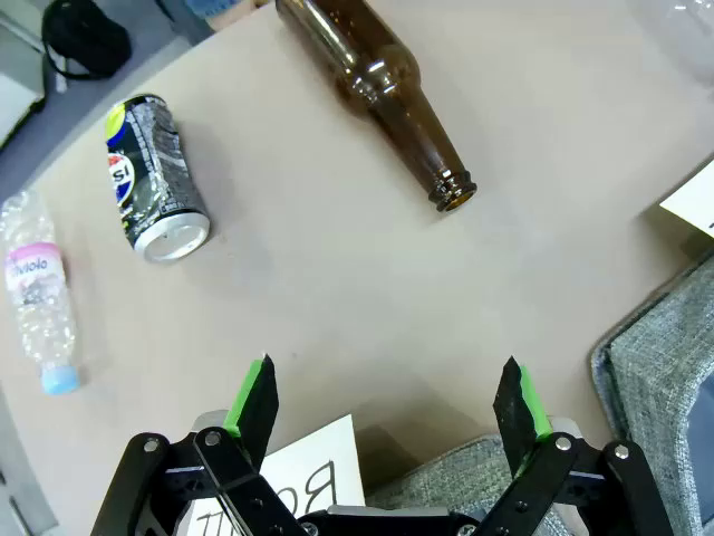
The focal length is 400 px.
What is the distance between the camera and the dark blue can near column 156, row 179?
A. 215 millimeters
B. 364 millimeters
A
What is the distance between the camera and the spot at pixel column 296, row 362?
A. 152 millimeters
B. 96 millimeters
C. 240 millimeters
C
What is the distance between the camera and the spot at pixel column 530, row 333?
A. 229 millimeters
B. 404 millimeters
A
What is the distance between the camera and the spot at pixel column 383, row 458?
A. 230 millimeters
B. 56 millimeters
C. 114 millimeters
A
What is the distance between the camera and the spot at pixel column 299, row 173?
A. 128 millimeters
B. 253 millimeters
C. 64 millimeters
B
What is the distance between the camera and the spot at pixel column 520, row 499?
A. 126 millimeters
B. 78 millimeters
B
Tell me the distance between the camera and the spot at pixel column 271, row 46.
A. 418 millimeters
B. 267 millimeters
B
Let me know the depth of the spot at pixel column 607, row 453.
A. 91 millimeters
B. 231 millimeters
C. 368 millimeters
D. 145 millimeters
A
